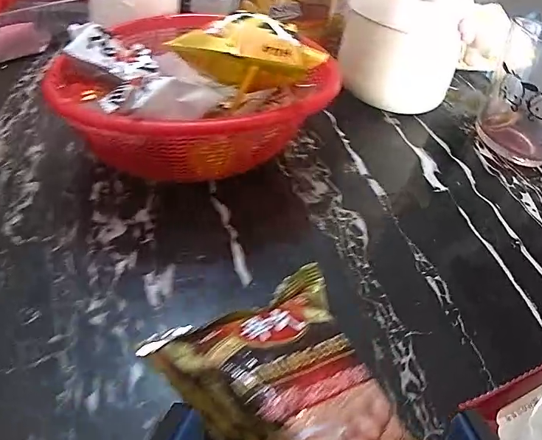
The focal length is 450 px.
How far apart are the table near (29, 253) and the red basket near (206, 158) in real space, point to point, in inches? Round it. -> about 4 inches
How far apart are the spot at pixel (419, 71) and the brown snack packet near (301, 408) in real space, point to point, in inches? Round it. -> about 11 inches
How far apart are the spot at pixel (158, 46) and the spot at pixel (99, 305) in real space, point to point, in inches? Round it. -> about 8 inches
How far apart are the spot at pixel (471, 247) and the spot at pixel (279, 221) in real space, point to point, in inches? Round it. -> about 5 inches
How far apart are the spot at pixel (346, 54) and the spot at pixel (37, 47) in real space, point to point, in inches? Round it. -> about 12 inches
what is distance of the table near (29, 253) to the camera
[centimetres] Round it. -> about 21 centimetres
